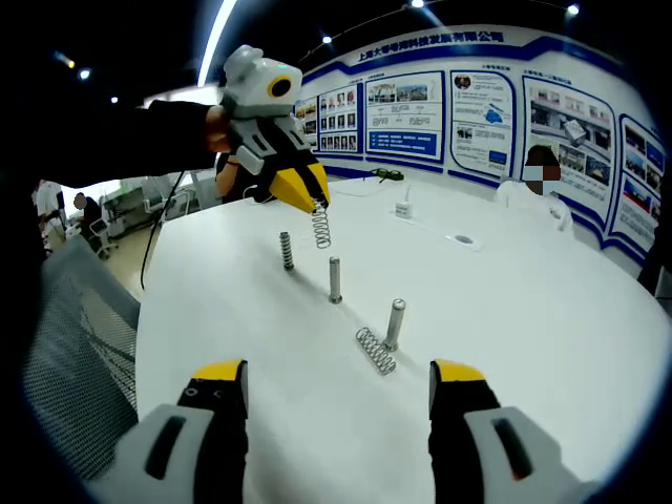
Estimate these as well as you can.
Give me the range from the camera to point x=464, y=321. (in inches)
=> approx. 8.9 inches
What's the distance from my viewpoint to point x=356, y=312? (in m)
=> approx. 0.249 meters
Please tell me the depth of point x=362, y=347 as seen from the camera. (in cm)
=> approx. 20.5 centimeters
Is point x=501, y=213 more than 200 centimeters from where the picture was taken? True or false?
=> false
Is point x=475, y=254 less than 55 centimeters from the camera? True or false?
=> true
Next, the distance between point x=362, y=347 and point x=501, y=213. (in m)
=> approx. 0.755 meters
